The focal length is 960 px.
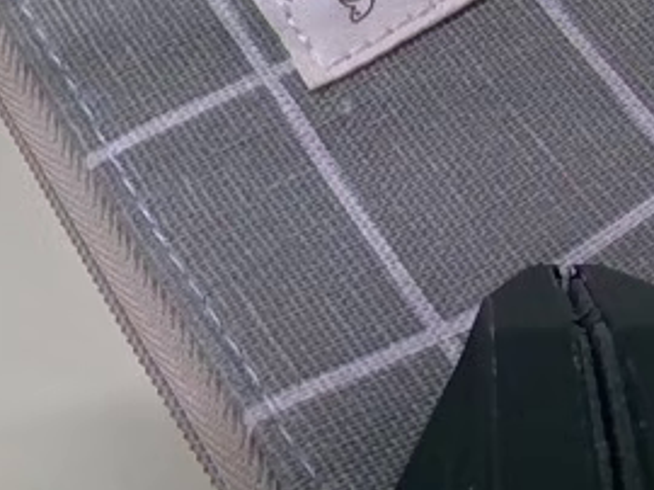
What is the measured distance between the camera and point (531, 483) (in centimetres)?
6.2

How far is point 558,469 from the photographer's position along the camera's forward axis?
6.3 centimetres

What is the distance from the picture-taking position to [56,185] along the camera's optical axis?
0.121 m

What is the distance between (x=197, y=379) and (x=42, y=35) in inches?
1.93

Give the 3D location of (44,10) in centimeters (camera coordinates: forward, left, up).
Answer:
(12.3, 3.4, 2.9)

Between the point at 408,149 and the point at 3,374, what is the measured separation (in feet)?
0.187

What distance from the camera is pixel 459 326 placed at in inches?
3.81

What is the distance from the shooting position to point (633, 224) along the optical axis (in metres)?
0.101

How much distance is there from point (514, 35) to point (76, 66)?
0.052 m

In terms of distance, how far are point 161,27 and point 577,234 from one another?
0.185 feet

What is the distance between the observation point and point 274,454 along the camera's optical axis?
9.1cm

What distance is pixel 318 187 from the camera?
10.8 cm

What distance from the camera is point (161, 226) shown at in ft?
0.351

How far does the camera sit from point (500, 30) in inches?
4.54

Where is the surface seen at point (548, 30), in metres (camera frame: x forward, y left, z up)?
(0.114, -0.027, 0.026)

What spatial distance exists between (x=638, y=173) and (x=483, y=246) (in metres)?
0.020

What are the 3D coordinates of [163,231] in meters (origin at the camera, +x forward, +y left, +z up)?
(0.107, 0.017, 0.001)

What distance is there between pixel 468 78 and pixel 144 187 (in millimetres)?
39
